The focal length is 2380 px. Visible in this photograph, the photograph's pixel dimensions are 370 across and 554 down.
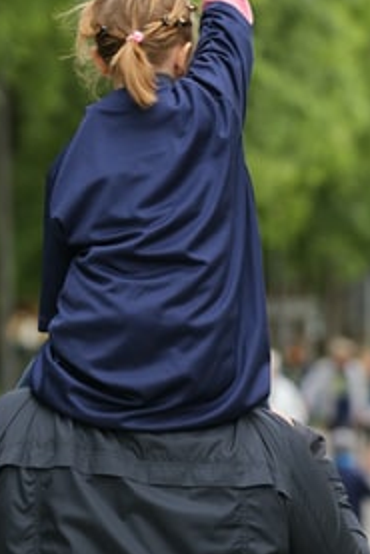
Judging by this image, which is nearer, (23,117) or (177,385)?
(177,385)

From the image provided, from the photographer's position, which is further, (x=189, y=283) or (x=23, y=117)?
(x=23, y=117)

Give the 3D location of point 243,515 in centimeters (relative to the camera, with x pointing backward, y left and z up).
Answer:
(-322, -8, -32)

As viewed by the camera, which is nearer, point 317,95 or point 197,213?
point 197,213

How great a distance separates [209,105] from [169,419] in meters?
0.44

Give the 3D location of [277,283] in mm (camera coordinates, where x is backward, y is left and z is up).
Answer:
(-40879, -1579, -103)

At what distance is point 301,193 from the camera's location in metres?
34.6

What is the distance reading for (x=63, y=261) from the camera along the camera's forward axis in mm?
3384

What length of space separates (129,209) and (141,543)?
1.51 ft

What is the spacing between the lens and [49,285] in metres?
3.42

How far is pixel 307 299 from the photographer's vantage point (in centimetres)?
5822

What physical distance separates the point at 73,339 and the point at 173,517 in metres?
0.28

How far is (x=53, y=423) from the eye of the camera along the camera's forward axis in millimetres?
3277

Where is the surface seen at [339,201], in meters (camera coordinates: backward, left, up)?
(-39.04, -2.53, 1.25)

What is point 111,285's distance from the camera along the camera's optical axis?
3.28 m

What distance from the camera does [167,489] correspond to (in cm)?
322

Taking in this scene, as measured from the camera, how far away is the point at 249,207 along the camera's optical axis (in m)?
3.38

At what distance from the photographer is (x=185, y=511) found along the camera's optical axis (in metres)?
3.20

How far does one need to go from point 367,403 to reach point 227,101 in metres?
25.5

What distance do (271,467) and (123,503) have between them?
0.21 metres

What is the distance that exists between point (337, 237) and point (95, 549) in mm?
36599
